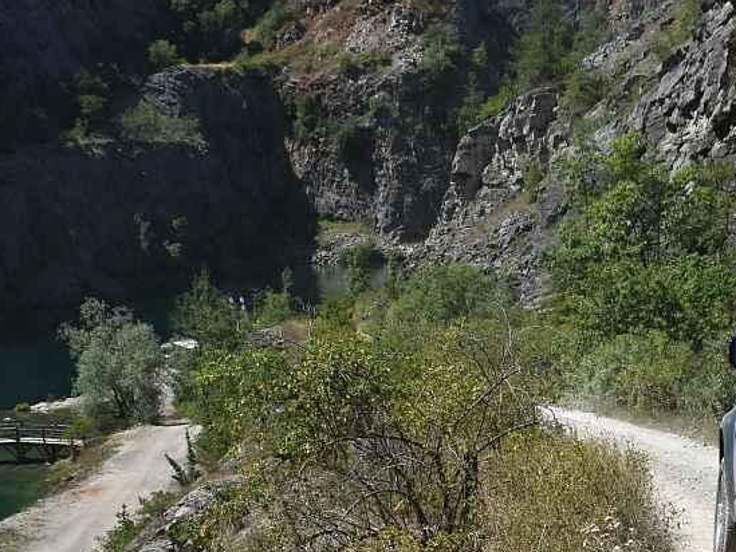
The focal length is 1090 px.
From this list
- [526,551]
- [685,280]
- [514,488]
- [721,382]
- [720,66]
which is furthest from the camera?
[720,66]

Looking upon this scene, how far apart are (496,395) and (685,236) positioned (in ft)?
115

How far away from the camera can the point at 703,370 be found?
74.2 feet

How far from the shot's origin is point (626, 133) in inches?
2043

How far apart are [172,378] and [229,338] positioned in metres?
3.65

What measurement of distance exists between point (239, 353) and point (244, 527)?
2018mm

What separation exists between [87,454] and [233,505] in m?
42.2

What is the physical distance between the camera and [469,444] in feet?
28.1

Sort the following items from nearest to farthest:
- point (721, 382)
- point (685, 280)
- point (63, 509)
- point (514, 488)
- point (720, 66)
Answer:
point (514, 488) < point (721, 382) < point (685, 280) < point (63, 509) < point (720, 66)

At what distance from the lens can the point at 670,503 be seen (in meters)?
10.9

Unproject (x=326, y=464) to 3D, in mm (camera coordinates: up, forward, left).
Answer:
(-1464, 8516, 313)

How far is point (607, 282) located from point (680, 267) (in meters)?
3.04

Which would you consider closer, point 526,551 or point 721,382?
point 526,551

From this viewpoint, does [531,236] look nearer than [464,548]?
No

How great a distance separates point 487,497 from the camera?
7.92 meters

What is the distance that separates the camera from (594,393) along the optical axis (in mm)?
23536

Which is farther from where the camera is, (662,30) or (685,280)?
(662,30)

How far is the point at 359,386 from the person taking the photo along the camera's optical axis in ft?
28.0

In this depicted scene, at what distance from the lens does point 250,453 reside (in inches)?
382

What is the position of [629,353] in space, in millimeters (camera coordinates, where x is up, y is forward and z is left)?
(-1819, 25317, -6188)

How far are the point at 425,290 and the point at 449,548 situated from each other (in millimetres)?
46626

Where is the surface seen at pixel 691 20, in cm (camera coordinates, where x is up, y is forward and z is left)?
(1542, 6507, -1950)

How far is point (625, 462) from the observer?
34.6ft
